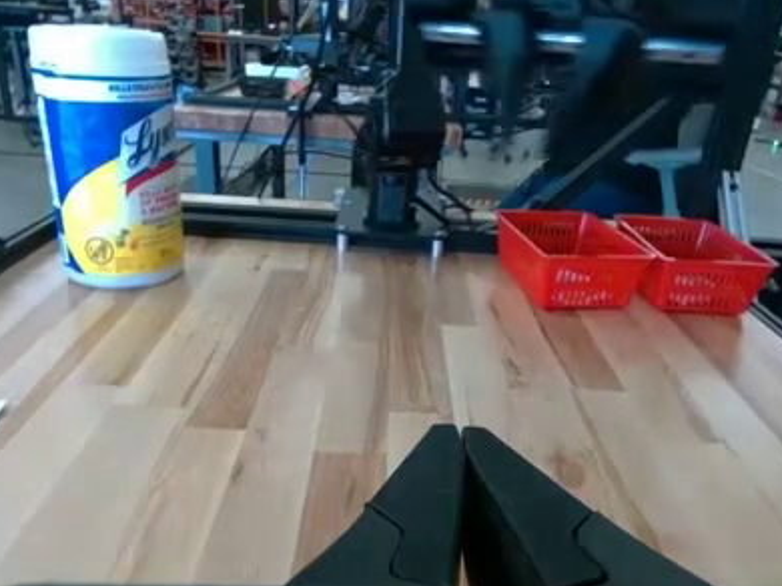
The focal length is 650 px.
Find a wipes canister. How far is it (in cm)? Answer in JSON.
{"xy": [99, 65], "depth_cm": 50.1}
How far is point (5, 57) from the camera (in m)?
4.48
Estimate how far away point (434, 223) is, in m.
0.75
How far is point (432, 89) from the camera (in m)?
0.67
